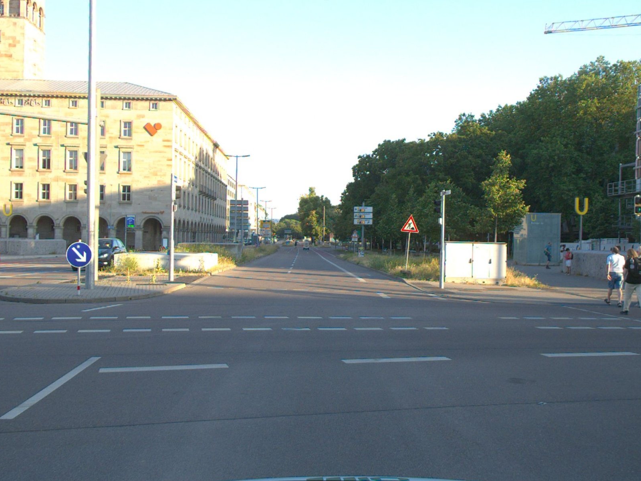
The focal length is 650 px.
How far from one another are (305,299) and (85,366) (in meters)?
10.9

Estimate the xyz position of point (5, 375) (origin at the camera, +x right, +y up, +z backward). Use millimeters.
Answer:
(-3733, -1521, -7681)

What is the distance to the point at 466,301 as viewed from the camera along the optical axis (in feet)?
68.7

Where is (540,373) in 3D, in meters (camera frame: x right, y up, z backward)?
(2.74, -1.58, -8.07)

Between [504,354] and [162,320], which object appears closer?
[504,354]

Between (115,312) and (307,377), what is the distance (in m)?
8.07

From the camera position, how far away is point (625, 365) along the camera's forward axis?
8685 mm

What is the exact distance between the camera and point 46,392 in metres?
6.86

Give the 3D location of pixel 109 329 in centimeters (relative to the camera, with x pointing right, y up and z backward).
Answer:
(-383, -154, -1176)

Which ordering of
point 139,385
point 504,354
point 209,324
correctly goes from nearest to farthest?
point 139,385
point 504,354
point 209,324

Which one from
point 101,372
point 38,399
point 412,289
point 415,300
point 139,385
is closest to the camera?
point 38,399

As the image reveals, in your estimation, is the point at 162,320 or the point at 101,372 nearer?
the point at 101,372

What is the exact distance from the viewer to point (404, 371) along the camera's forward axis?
8.17 m

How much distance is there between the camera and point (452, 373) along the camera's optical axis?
8.02 metres

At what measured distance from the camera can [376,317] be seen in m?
14.7

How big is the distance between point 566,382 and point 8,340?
831 cm

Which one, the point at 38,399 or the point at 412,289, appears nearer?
the point at 38,399

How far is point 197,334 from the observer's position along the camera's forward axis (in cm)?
1121

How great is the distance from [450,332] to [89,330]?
21.6ft

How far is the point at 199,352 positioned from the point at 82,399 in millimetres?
3027

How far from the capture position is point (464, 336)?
11.6 metres

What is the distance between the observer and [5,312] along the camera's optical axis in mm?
14330

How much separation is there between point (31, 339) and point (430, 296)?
14518mm
